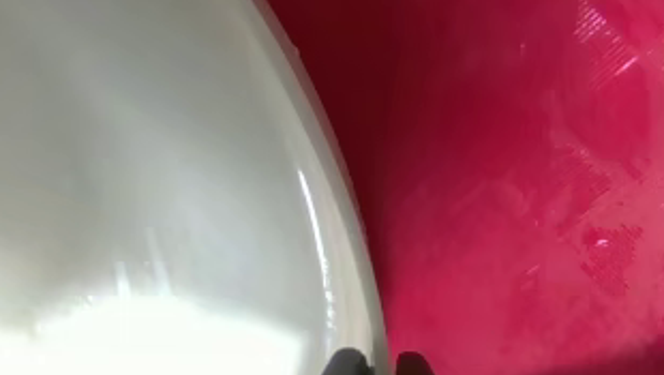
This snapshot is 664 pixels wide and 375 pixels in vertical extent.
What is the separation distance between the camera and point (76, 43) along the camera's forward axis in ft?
0.332

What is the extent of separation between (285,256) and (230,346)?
0.070 ft

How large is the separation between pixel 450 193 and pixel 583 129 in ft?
0.066

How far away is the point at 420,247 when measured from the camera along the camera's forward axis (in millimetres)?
101

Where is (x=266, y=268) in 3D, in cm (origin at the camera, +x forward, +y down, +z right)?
(10.9, 1.2, -1.0)

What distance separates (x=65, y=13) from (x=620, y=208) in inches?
3.21

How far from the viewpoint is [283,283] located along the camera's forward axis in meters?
0.109

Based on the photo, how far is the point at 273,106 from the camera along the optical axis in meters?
0.097

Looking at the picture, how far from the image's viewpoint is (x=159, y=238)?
4.39 inches

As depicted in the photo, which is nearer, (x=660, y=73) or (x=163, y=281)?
(x=660, y=73)

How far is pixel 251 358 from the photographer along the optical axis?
0.388ft

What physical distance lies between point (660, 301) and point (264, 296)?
58 millimetres

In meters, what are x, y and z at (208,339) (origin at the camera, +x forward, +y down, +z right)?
(0.118, 0.025, -0.020)

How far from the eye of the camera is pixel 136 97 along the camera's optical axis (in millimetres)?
102

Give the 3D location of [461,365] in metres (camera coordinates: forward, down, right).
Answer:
(0.109, 0.027, 0.020)

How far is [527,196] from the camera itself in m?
0.093

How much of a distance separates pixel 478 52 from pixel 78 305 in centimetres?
8.1

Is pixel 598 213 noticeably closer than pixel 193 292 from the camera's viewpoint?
Yes

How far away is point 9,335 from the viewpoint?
13.2 centimetres

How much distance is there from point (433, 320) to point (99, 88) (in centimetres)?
6.0

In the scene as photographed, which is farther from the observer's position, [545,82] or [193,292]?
[193,292]
